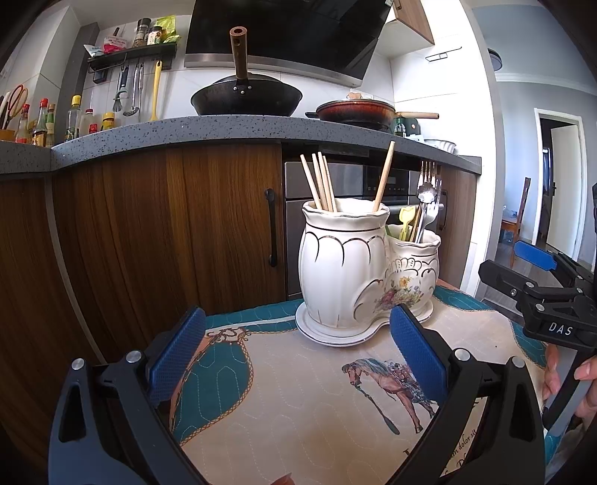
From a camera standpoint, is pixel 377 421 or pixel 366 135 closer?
pixel 377 421

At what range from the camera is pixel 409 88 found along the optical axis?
104.5cm

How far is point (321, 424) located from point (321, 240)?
16.1cm

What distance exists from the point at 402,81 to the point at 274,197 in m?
1.35

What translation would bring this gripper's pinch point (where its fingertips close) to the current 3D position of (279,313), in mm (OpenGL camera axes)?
(-21, -58, -169)

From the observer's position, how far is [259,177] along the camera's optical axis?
41.1 centimetres

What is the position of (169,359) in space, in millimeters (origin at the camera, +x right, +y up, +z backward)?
(-47, -43, -69)

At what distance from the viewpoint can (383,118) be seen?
0.72m

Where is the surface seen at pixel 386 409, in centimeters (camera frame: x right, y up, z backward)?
(8.0, -14.4, -15.1)

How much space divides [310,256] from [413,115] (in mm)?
913

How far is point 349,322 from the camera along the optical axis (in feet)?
0.71

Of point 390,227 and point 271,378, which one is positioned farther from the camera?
point 390,227

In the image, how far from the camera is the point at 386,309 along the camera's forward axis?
0.794 feet

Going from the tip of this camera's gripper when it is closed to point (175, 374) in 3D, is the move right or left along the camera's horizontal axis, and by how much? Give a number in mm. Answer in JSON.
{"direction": "left", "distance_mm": 47}

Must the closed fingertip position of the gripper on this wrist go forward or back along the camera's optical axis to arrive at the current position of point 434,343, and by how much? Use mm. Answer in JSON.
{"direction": "back", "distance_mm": 58}

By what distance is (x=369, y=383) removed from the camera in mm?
184

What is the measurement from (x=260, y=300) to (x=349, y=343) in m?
0.30

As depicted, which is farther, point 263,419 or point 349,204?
point 349,204

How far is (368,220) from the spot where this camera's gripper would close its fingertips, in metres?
0.10

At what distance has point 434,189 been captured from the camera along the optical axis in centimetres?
26.0

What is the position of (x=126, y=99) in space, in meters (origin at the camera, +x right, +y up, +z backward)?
(-0.658, 0.567, -0.574)

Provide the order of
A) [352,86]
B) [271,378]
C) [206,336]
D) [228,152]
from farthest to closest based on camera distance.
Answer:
[352,86] → [228,152] → [206,336] → [271,378]

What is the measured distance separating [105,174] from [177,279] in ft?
0.79

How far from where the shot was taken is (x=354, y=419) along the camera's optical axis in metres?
0.15

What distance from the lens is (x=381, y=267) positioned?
201 mm

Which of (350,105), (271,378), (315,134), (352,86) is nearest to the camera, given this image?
(271,378)

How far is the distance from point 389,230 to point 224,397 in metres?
0.26
